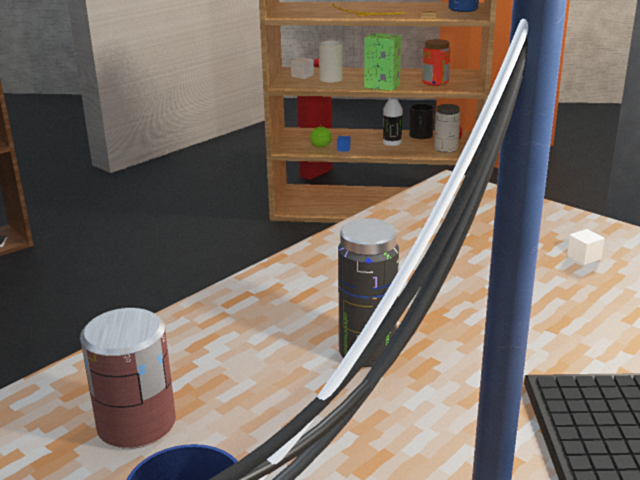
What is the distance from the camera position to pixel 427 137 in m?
2.693

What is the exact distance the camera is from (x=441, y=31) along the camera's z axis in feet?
9.872

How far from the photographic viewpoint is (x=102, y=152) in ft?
10.037

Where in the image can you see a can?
(129, 377)

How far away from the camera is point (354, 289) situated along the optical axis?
814 mm

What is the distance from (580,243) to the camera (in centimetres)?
104.3

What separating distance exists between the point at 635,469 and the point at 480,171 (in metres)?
0.388

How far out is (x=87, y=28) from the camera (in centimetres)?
283.9

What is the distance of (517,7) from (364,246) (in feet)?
1.266

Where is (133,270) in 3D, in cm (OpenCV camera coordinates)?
(-54.4, 8.9, 240.0)

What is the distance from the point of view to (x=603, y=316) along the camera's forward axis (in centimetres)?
93.7

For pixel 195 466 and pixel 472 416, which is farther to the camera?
pixel 472 416

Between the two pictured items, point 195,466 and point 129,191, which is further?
point 129,191

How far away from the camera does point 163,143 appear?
3.213m

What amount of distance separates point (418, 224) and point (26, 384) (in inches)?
22.37

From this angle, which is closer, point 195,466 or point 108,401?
point 195,466

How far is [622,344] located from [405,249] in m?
0.312

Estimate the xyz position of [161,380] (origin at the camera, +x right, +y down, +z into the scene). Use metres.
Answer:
(-0.142, 0.126, 0.737)
